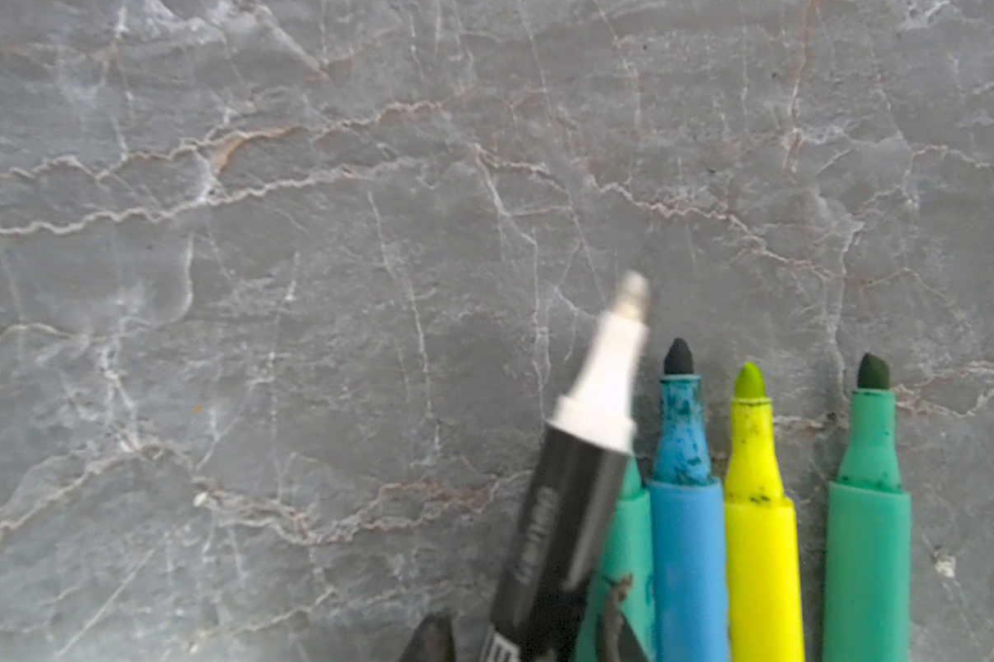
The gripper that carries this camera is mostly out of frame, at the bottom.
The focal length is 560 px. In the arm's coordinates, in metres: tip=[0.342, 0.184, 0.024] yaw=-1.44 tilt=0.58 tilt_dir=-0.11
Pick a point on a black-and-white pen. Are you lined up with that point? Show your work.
Black-and-white pen: pixel (555, 525)
Going straight down, the gripper lands at: (514, 649)
Offset right in the image ≈ 0.005 m
Offset up in the image ≈ 0.022 m
Image right, in the arm's axes = (cos(yaw), sin(yaw)) = (cos(-1.44), sin(-1.44)) = (0.130, -0.991)
Image up, in the arm's axes = (-sin(yaw), cos(yaw)) = (0.991, 0.130)
Move = offset right · image right + offset up · image up = 0.005 · (0.130, -0.991) + 0.022 · (0.991, 0.130) = (0.022, -0.002) m
Goal = tip + move = (0.342, 0.184) + (0.022, -0.002) = (0.364, 0.182) m
Length of the move = √(0.022² + (-0.002)²) = 0.022 m
Lined up (within 0.02 m)? 0.022 ≥ 0.02, so no
